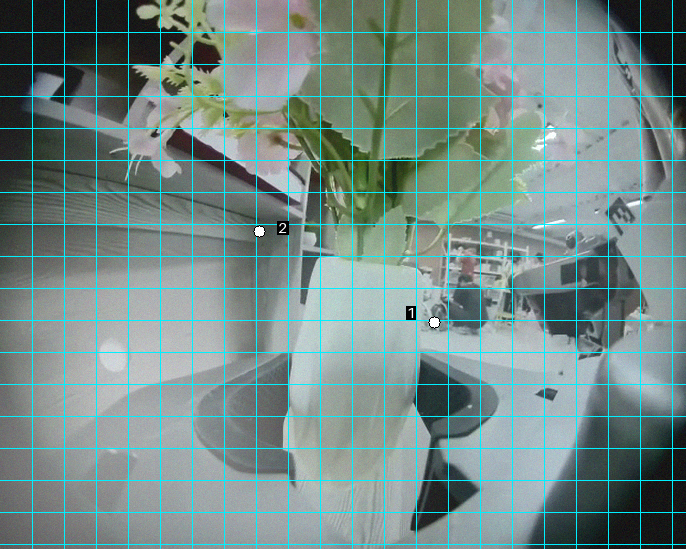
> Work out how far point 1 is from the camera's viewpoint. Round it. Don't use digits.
two hundred forty-eight centimetres
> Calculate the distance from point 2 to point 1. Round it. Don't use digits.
two hundred eighty-seven centimetres
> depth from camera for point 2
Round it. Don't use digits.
thirty-five centimetres
